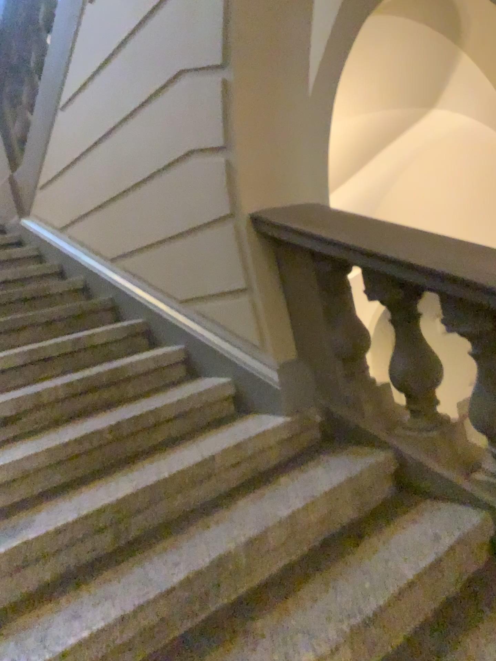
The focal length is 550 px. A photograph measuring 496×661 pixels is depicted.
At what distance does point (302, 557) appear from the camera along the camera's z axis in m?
1.66

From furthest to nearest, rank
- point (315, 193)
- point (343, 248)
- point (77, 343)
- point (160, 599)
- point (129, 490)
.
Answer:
1. point (77, 343)
2. point (315, 193)
3. point (343, 248)
4. point (129, 490)
5. point (160, 599)

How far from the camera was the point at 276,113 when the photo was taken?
219cm

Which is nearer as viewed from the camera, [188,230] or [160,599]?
[160,599]

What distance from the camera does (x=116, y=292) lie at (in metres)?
3.03

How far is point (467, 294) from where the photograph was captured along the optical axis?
156cm

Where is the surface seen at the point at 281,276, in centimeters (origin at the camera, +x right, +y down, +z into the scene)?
(14, -19, 222)

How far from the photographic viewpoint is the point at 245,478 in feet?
6.43

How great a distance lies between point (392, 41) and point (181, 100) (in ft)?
6.93

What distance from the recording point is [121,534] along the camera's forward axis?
170 cm

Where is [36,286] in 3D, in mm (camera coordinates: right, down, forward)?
(-1273, -222, 3346)

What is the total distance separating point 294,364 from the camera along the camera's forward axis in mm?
2209

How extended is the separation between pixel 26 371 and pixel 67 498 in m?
0.89

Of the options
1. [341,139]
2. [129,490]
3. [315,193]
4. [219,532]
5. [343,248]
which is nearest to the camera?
[219,532]

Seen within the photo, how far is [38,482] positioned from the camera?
6.13ft

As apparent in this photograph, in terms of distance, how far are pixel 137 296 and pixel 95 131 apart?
919 mm

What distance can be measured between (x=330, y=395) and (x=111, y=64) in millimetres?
1887

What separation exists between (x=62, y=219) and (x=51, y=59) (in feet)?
3.06

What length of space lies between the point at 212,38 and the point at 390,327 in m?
1.25

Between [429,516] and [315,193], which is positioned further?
[315,193]

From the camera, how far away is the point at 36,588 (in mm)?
1493

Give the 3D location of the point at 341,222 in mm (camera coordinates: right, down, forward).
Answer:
(353, -379, 2070)
